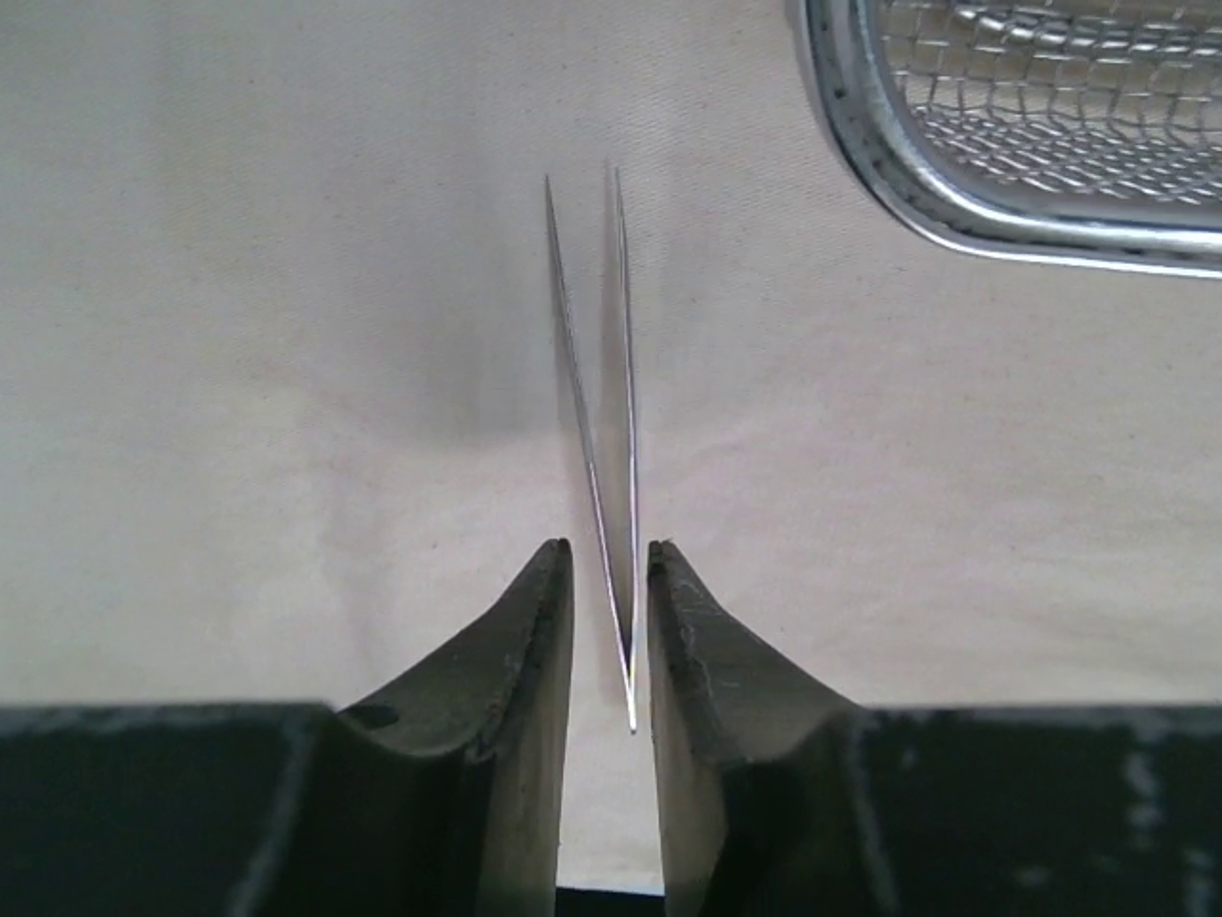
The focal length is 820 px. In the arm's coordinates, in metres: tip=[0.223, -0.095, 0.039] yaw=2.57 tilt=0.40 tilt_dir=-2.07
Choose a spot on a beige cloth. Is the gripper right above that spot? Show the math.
Beige cloth: pixel (193, 459)
Going straight down, the gripper lands at: (614, 480)
Gap right in the picture ≈ -0.091 m
Gap up in the picture ≈ 0.005 m
Picture right, in the arm's axes = (cos(yaw), sin(yaw)) = (cos(2.57), sin(2.57)) = (-0.841, 0.541)
Picture up, in the arm's axes = (-sin(yaw), cos(yaw)) = (-0.541, -0.841)
Move = gap right × picture right + gap up × picture up = -0.091 × (-0.841, 0.541) + 0.005 × (-0.541, -0.841) = (0.074, -0.053) m
Target = tip + move = (0.223, -0.095) + (0.074, -0.053) = (0.297, -0.148) m
Length of the move = √(0.074² + (-0.053)²) = 0.091 m
Lined up (within 0.02 m)? 0.091 ≥ 0.02, so no
